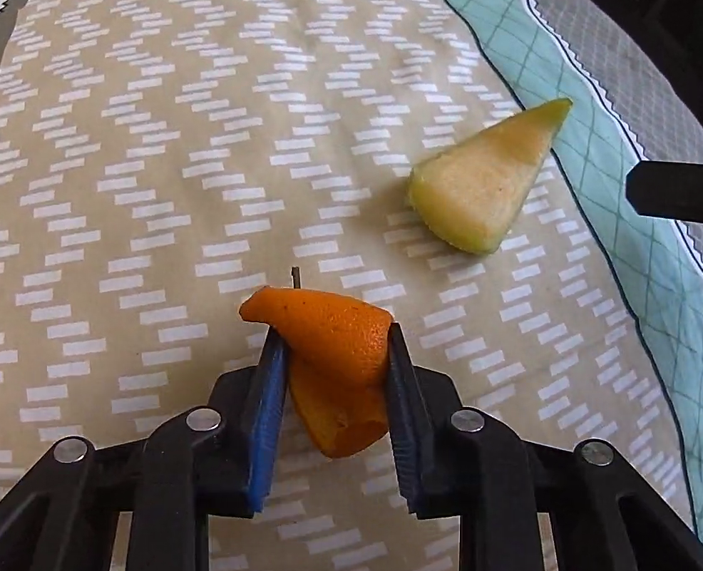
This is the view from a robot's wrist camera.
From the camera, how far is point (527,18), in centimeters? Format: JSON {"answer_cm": 26.3}
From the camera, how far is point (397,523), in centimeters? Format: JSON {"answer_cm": 12.4}
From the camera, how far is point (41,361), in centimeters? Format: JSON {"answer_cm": 11.9}
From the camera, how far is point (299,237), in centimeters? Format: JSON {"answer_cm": 15.6}
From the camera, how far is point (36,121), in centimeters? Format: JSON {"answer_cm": 14.9}
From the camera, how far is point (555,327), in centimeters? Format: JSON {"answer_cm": 16.5}
